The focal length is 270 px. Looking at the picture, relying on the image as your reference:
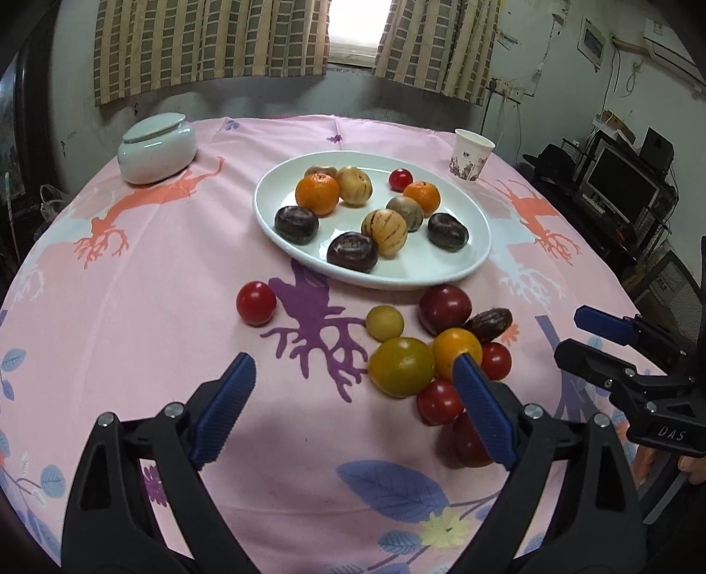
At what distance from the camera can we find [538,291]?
257 millimetres

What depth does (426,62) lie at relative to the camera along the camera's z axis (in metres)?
0.67

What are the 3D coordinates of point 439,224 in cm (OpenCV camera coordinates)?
(8.8, -5.7, 26.2)

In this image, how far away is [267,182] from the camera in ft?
0.89

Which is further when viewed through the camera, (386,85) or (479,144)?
(386,85)

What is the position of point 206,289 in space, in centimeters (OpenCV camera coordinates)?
(-11.9, 0.8, 19.9)

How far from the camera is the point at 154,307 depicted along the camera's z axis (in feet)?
0.58

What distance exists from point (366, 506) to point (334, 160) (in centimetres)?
37.3

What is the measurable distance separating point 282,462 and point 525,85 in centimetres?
152.8

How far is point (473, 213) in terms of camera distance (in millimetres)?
295

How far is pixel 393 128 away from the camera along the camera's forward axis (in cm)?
54.5

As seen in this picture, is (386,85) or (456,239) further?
(386,85)

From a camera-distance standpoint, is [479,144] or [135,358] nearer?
[135,358]

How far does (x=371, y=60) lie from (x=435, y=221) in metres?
0.90

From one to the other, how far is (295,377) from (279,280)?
0.268 feet

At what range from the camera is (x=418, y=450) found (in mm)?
142

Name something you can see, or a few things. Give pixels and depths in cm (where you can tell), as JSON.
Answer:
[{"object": "monitor", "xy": [623, 186]}, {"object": "lone red tomato", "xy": [257, 303], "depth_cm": 17.5}, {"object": "green-yellow tomato", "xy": [402, 366], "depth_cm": 15.1}, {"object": "white oval plate", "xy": [424, 259], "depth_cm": 25.5}, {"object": "lidded ceramic jar", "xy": [156, 147], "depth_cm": 27.0}]

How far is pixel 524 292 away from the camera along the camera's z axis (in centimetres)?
25.4
